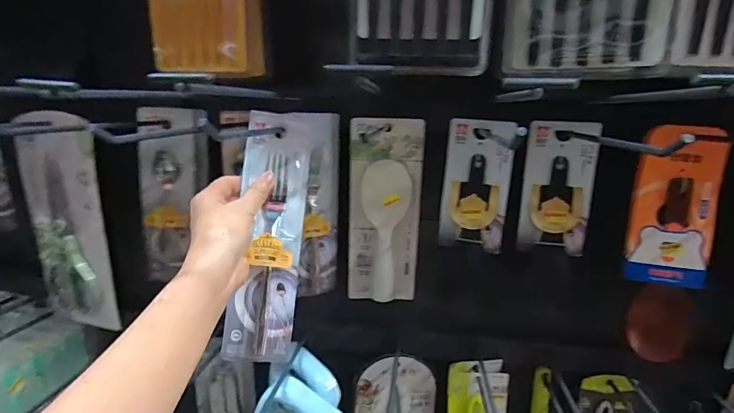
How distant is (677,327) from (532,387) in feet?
0.665

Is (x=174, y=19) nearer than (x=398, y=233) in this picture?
Yes

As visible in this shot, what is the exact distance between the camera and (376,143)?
558 mm

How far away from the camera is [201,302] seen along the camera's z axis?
1.068 feet

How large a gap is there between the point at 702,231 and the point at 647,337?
133 mm

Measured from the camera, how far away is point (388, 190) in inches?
22.31

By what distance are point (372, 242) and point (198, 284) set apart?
311 millimetres

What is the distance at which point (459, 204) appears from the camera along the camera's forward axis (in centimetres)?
52.4

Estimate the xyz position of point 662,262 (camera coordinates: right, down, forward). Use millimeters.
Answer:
(325, 62, 475)

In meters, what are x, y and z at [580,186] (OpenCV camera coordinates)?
(0.248, -0.024, 0.501)

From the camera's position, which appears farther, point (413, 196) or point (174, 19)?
point (413, 196)

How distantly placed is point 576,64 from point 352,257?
37.4 centimetres

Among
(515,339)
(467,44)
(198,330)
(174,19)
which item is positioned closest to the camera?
(198,330)

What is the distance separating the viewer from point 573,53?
37.4 centimetres

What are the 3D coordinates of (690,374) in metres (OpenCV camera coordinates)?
(0.436, 0.226, 0.581)

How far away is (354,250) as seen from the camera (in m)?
0.615

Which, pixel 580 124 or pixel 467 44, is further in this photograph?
pixel 580 124

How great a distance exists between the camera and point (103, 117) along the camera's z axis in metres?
0.504

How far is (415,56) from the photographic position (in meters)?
0.360

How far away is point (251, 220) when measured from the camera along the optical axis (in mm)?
381

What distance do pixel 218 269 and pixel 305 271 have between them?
25.1cm

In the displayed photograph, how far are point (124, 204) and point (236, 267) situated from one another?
0.291 metres

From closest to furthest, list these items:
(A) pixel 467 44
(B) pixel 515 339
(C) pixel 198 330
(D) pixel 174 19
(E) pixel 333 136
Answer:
(C) pixel 198 330 → (A) pixel 467 44 → (D) pixel 174 19 → (E) pixel 333 136 → (B) pixel 515 339
